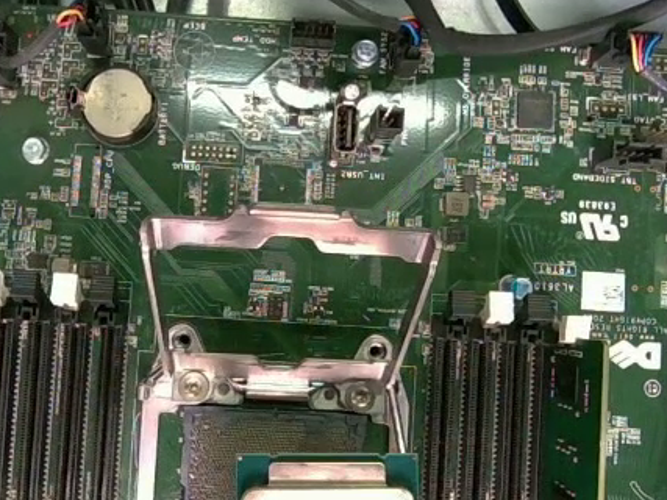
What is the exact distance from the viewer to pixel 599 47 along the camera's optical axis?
0.633 ft

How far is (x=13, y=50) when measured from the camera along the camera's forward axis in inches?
6.80

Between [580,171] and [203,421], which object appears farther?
[580,171]

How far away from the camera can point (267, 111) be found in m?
0.18

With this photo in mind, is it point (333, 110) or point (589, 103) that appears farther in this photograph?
point (589, 103)

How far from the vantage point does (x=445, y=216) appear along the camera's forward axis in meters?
0.19

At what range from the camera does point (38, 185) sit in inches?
6.84

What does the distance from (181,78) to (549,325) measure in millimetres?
127

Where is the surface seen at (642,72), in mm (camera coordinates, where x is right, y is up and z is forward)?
(85, 49, 178)

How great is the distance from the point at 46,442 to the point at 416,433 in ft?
0.34

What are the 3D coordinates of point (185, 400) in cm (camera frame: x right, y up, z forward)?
(-4.1, -4.2, 16.6)

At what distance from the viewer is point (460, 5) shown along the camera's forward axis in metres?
0.21

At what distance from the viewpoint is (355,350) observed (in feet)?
0.59

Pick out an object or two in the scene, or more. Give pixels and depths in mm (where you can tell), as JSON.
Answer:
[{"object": "cpu cover", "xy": [289, 222]}, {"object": "green memory module", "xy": [575, 469], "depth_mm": 160}, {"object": "round coin battery", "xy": [121, 105], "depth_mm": 173}]

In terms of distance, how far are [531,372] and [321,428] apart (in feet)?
0.20

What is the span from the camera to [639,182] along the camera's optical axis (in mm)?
193

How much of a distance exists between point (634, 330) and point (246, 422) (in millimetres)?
118
